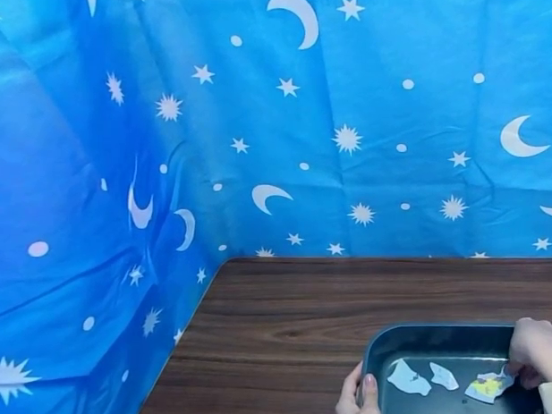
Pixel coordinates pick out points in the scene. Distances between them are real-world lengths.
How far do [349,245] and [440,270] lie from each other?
162 mm

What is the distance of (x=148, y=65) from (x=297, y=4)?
0.681 feet

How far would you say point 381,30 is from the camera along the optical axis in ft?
1.627

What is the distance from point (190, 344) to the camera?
2.382 ft

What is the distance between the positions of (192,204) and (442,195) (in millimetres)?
388

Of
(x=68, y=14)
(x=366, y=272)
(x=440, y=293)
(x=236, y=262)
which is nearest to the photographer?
(x=68, y=14)

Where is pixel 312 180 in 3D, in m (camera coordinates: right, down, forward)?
(0.057, -0.045, 0.688)

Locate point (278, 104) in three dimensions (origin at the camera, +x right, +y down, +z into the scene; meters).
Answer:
(0.004, -0.157, 0.619)

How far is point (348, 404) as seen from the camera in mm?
496

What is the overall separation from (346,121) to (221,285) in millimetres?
399

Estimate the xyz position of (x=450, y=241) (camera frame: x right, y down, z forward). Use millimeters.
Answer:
(285, 65, 693)

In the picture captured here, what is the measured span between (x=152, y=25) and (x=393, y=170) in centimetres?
37.0

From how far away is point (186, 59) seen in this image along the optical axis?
0.621m

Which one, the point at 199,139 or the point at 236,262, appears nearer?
the point at 199,139

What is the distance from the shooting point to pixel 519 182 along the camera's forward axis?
0.570m

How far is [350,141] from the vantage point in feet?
2.015

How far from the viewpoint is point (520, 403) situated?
49.8 cm

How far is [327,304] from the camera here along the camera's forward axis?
0.700m

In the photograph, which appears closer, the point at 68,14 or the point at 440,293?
the point at 68,14

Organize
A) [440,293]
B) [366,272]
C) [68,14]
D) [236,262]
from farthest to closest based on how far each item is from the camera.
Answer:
[236,262] > [366,272] > [440,293] > [68,14]

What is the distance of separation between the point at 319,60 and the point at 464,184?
0.283 metres

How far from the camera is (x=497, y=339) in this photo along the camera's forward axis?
554mm
